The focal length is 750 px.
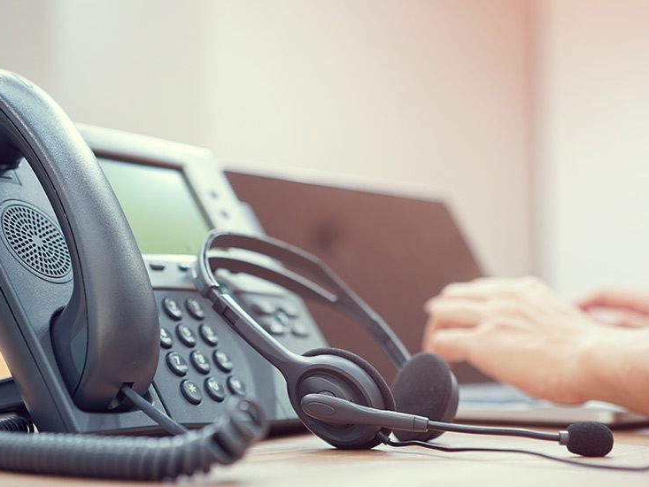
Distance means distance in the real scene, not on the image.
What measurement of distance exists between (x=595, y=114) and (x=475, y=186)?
1.43 feet

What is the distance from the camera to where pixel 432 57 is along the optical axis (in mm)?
1835

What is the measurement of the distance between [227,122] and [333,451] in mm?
1104

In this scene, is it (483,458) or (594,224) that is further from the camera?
(594,224)

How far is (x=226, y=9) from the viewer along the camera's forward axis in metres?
1.40

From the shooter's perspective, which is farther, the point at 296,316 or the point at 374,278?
the point at 374,278

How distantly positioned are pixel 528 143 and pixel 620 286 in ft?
4.62

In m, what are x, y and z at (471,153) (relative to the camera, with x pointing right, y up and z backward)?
(0.38, 0.23, -1.91)

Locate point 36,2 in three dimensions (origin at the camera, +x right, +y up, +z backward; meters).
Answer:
(-0.43, 0.36, -1.13)

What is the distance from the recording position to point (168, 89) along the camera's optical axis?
1302mm

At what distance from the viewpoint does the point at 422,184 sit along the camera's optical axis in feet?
5.79

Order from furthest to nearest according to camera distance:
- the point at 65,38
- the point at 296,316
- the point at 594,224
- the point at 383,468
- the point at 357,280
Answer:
the point at 594,224 > the point at 65,38 > the point at 357,280 > the point at 296,316 > the point at 383,468

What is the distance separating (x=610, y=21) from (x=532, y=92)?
0.28m

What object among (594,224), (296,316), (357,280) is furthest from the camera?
(594,224)

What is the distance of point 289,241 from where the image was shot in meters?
0.75

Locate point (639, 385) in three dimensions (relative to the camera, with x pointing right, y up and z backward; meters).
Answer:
(0.20, -0.09, -0.47)

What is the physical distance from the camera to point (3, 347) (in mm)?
335

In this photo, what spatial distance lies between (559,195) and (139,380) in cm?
192

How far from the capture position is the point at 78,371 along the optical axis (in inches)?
12.6

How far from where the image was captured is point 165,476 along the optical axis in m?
0.25

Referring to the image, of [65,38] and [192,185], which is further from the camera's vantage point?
[65,38]

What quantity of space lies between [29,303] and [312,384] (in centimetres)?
13

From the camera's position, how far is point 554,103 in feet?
6.97
